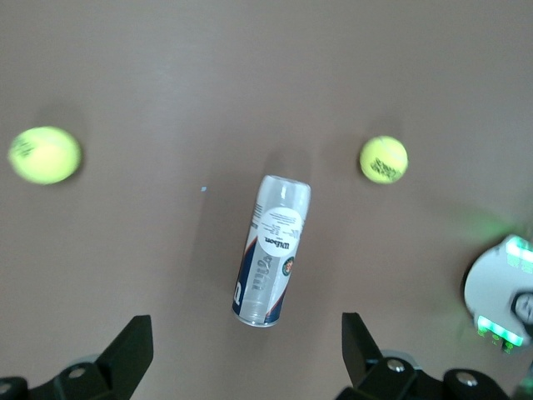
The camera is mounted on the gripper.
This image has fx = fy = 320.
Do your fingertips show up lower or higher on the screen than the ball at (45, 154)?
In the picture, the fingertips appear lower than the ball at (45, 154).
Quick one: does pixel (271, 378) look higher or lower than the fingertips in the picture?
Pixel (271, 378) is lower in the picture.
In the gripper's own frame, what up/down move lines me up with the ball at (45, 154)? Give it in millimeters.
In the end effector's frame, the vertical correction needed to align with the ball at (45, 154) is 89 mm up.
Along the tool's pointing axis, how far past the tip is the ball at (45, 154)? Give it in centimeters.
The axial distance from the jaws to the ball at (45, 154) is 22.1 cm.
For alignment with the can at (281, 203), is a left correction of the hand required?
No
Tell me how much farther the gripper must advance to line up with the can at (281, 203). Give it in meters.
Depth-wise, along the approach, the can at (281, 203) lies in front of the fingers by 0.282 m.
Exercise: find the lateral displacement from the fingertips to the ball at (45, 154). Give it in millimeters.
The left/right displacement of the ball at (45, 154) relative to the tool tip is 246 mm left.
